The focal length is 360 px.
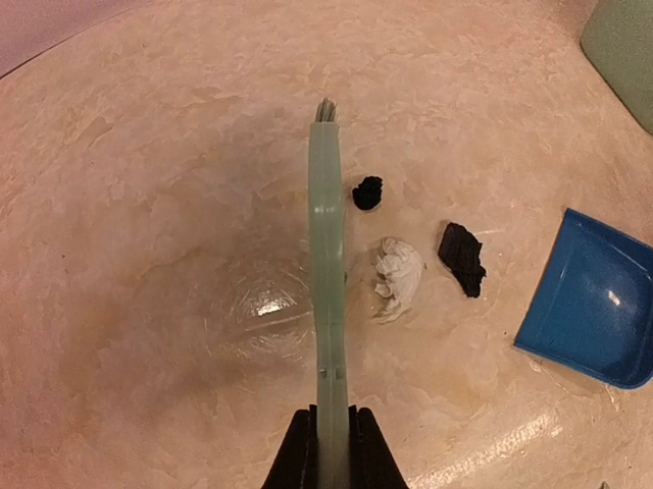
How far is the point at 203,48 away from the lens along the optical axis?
0.303 metres

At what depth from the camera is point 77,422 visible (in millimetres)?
199

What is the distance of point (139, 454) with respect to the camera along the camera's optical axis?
0.641 feet

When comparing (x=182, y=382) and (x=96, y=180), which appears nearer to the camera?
(x=182, y=382)

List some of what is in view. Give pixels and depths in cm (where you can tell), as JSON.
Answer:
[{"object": "tall mint-green bin", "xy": [624, 51]}, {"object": "green hand brush", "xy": [328, 255], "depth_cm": 10.7}]

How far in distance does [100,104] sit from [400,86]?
0.284 meters

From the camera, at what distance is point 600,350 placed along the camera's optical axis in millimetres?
218

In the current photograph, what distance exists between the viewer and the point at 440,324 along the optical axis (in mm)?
228

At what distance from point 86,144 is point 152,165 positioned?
0.085 m

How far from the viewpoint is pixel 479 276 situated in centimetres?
23.6

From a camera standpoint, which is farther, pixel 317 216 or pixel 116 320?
pixel 116 320

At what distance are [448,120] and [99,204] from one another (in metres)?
0.296

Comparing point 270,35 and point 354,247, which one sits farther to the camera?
point 270,35

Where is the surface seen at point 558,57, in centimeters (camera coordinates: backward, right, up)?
(-31.8, 26.8, 21.8)

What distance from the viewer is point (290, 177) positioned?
0.259 metres

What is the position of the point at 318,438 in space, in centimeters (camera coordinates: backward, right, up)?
(-7.7, -0.2, -4.6)

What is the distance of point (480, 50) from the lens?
31.1 cm

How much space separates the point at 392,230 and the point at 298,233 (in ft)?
0.213
